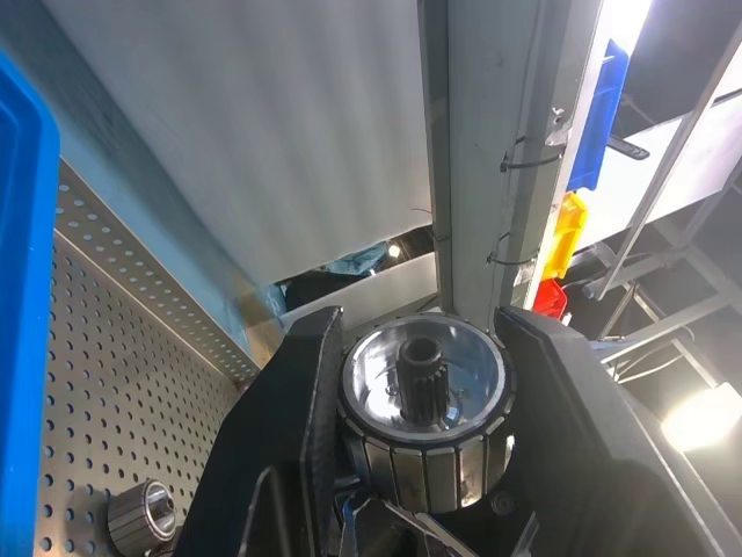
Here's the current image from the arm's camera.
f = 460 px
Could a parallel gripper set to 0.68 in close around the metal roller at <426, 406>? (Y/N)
N.
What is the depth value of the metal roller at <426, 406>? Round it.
Close to 8 cm.
